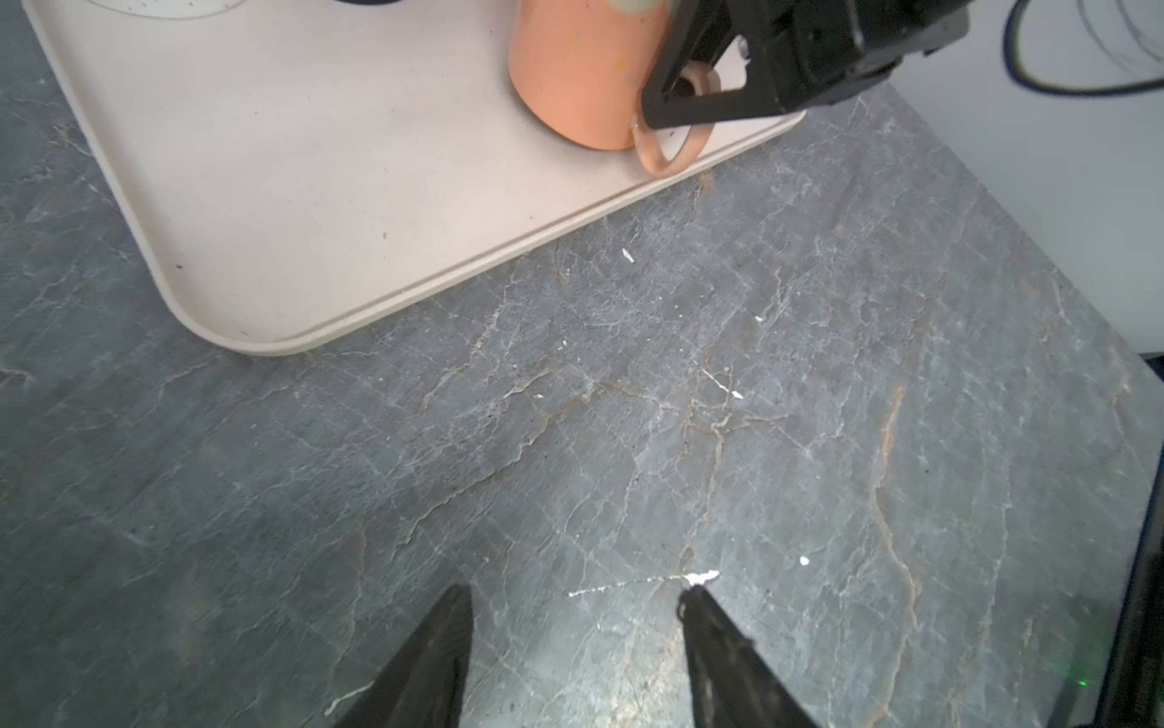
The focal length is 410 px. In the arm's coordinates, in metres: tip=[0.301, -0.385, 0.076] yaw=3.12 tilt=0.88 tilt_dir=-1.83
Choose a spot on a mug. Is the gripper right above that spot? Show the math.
Mug: at (579, 68)
Going straight down, the gripper lands at: (523, 581)
Offset right in the image: about 0.008 m
Offset up in the image: about 0.204 m
Image right, in the arm's axes = (cos(yaw), sin(yaw)) = (cos(3.12), sin(3.12)) = (-1.000, 0.022)
Image up, in the arm's axes = (-sin(yaw), cos(yaw)) = (-0.022, -1.000)
Move = offset right * image right + offset up * image up = 0.008 * (-1.000, 0.022) + 0.204 * (-0.022, -1.000) = (-0.012, -0.204) m
New position = tip + move = (0.301, -0.385) + (-0.012, -0.204) = (0.289, -0.589) m
Length of the move = sqrt((-0.012)^2 + (-0.204)^2) = 0.204 m
Lined up (within 0.02 m)? 0.204 >= 0.02, so no
